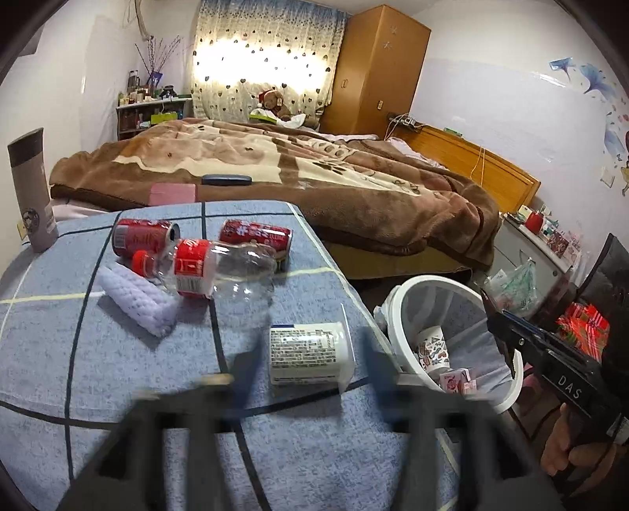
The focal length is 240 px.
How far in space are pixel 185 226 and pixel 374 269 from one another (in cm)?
56.7

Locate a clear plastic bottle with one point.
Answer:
(220, 271)

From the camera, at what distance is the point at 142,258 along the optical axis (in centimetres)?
20.8

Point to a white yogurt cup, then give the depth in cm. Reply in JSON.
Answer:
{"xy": [308, 354], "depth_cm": 16.5}

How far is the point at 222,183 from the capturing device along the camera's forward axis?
1.988 ft

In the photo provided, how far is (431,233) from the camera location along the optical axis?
744 millimetres

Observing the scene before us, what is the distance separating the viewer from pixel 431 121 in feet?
5.10

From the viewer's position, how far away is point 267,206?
422 millimetres

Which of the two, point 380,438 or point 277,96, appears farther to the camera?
point 277,96

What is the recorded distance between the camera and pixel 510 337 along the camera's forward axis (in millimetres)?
129

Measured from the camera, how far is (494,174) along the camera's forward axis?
3.497 feet

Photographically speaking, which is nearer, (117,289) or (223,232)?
(117,289)

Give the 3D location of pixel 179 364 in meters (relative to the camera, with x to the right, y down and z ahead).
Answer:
(-0.113, 0.080, 0.176)

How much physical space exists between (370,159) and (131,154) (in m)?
1.03

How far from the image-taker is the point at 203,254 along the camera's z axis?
0.21m

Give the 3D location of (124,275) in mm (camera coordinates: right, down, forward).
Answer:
(-193, 4, 197)

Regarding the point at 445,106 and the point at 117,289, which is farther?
the point at 445,106

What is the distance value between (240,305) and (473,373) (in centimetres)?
34.6

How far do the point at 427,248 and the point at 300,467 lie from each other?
807mm
